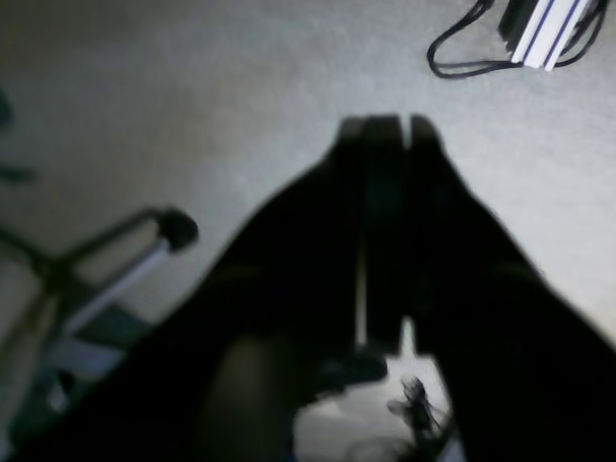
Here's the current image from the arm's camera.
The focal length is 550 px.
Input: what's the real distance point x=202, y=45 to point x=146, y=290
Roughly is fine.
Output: 60 cm.
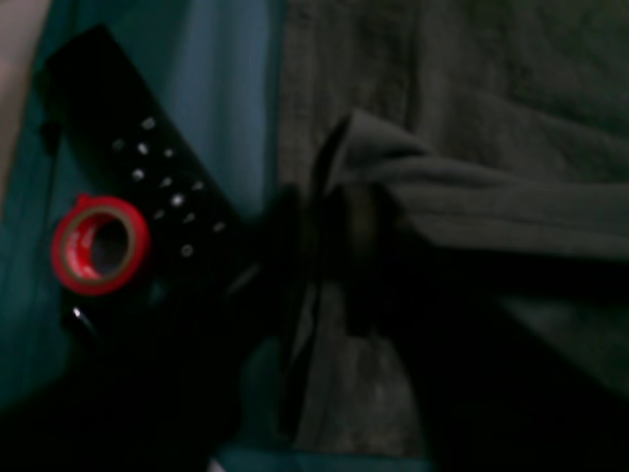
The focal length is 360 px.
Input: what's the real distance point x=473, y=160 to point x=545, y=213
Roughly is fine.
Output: 4 cm.
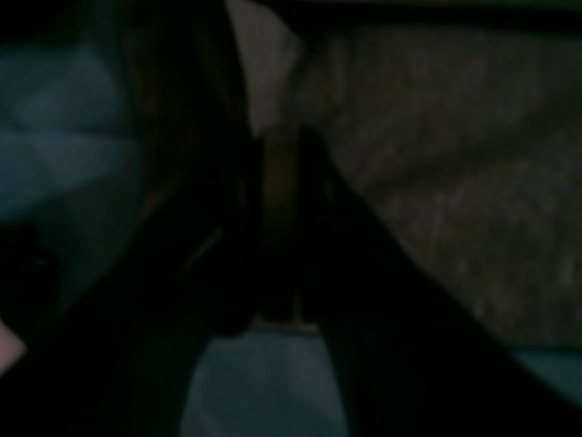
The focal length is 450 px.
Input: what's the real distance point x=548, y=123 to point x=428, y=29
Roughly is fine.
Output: 4 cm.
